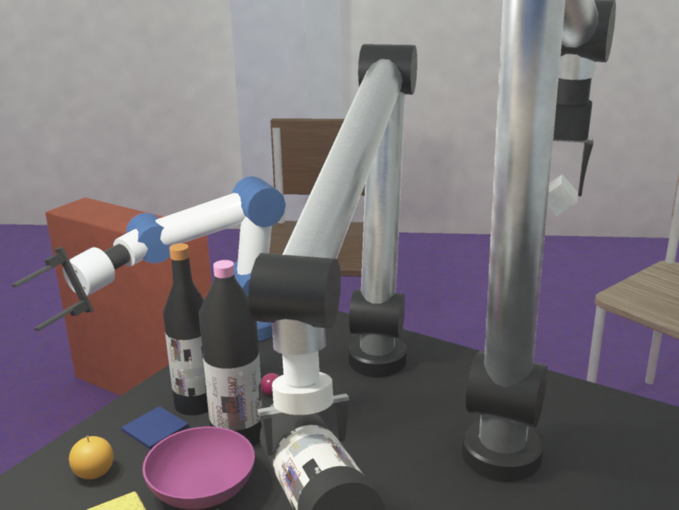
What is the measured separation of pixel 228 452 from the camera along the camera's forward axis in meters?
1.213

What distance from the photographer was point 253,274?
89.8 cm

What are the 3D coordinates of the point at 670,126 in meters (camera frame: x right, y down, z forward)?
(1.559, -0.605, 3.645)

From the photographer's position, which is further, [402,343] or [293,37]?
[293,37]

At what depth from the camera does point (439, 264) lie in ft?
11.888

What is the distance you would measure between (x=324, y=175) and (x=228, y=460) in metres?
0.478

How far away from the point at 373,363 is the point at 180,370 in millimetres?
351

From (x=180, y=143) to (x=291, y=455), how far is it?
3.193m

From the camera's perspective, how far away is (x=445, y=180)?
385.8 cm

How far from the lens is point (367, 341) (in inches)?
56.56

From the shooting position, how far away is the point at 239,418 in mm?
1225

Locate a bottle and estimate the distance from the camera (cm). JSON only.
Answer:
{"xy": [184, 337], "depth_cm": 127.6}

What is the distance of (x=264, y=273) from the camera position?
35.29 inches

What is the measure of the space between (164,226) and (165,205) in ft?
8.557

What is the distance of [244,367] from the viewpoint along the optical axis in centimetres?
119.3

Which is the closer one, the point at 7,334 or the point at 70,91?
the point at 7,334

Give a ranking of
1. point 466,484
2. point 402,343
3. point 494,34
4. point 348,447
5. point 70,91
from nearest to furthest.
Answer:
point 466,484, point 348,447, point 402,343, point 494,34, point 70,91

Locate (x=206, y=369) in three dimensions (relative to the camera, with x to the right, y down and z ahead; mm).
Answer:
(-207, 178, 1207)
